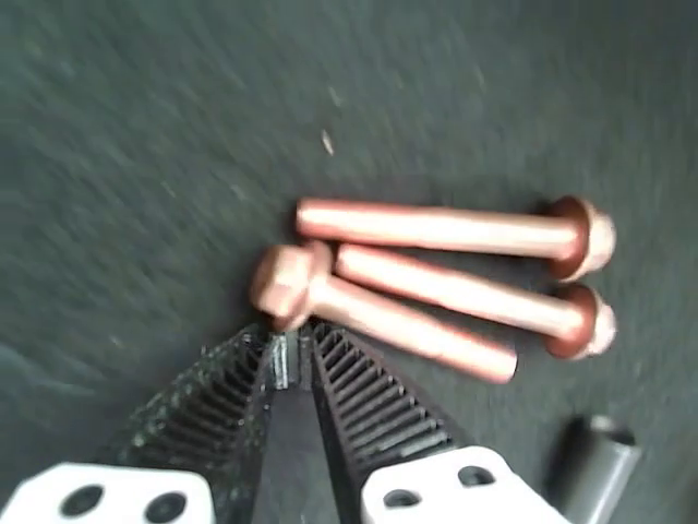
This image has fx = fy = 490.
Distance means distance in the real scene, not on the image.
**Question:** What is the direct line distance between the point at (388, 388) and the point at (336, 209)? Roughly is fine.
**Answer:** about 2 inches

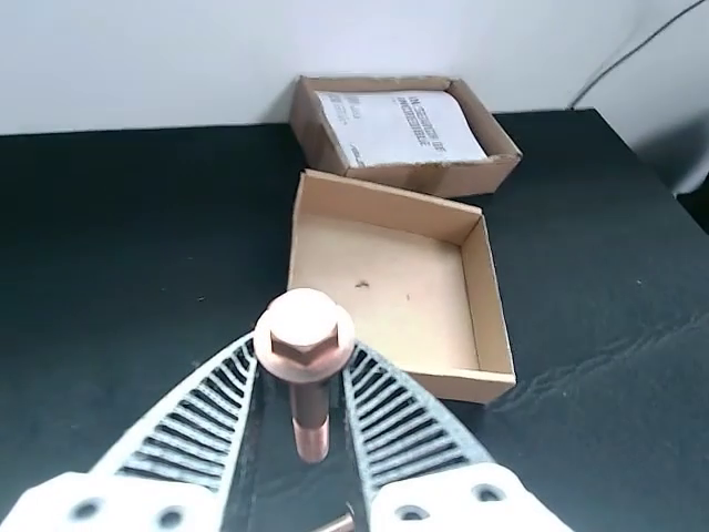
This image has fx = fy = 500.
**Question:** What is the direct line distance between the point at (399, 325) and the point at (22, 278)? Roughly is fine.
**Answer:** about 10 inches

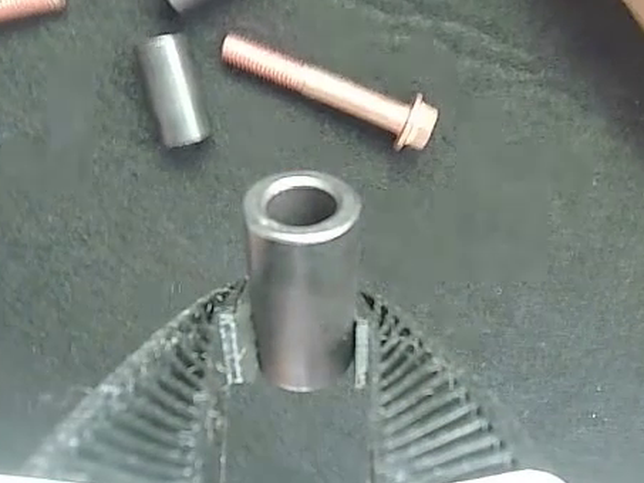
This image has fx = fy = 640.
**Question:** What is the direct line distance between the point at (412, 456) and the counter near (549, 299)? Roughly is fine.
**Answer:** about 7 inches

